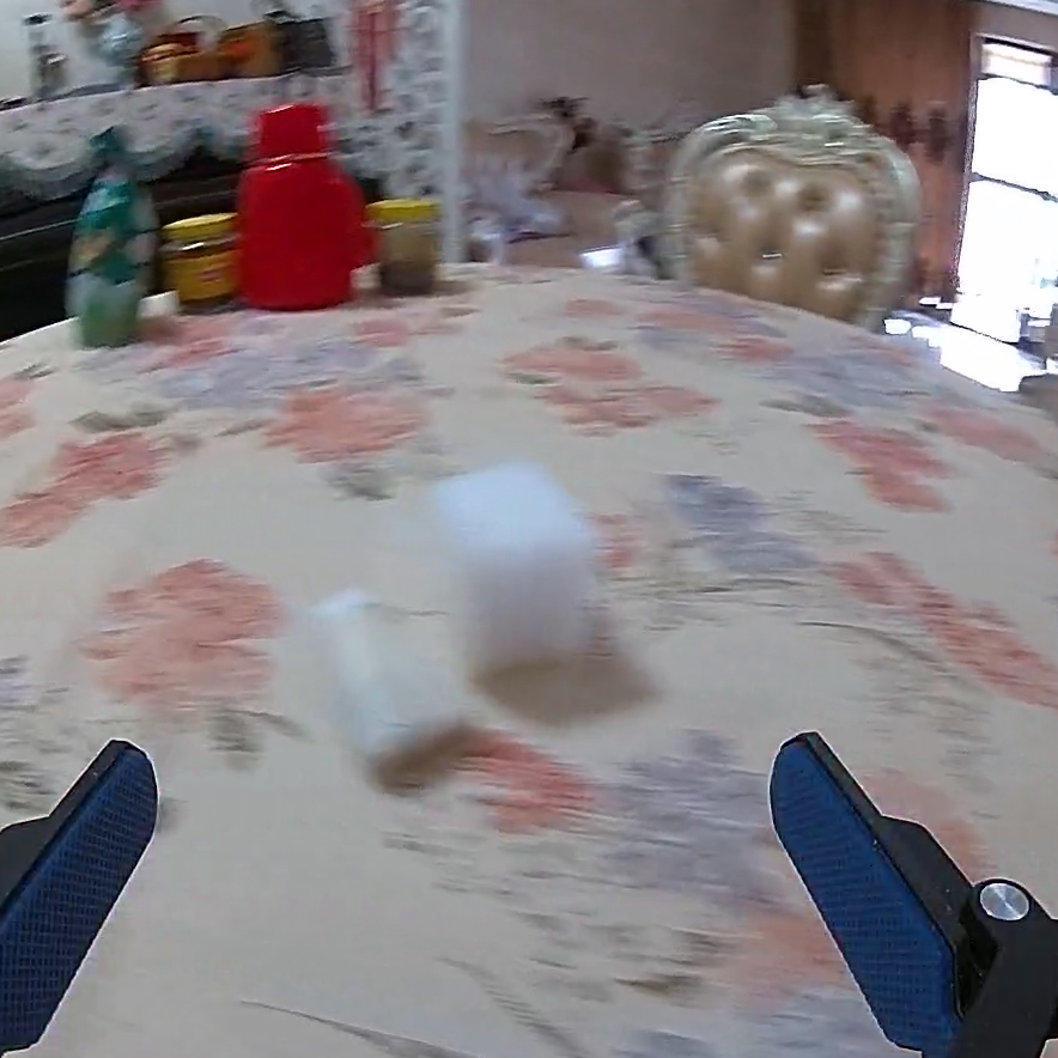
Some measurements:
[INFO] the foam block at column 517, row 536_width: 53 millimetres
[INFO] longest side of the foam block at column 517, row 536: 81 millimetres
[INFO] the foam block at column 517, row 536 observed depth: 263 millimetres
